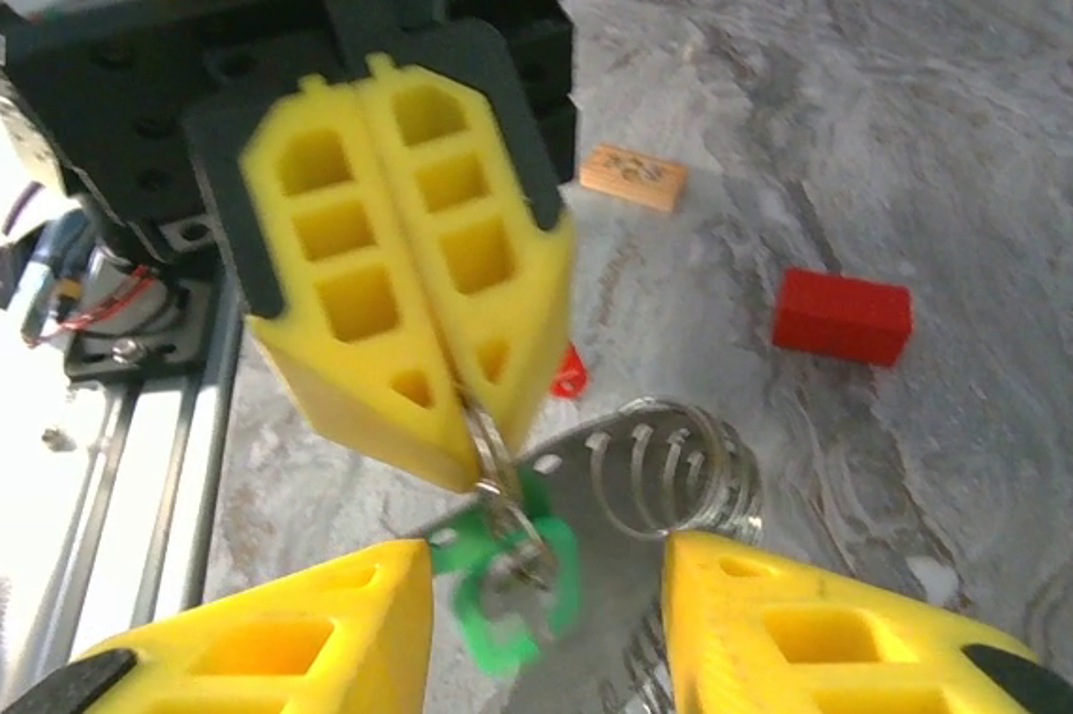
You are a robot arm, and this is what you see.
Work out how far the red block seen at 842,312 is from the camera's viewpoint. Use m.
0.349 meters
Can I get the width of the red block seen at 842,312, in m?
0.040 meters
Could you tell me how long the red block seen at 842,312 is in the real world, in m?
0.062 meters
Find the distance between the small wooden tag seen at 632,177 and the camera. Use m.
0.447 meters
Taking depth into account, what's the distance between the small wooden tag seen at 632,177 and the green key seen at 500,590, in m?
0.360 meters
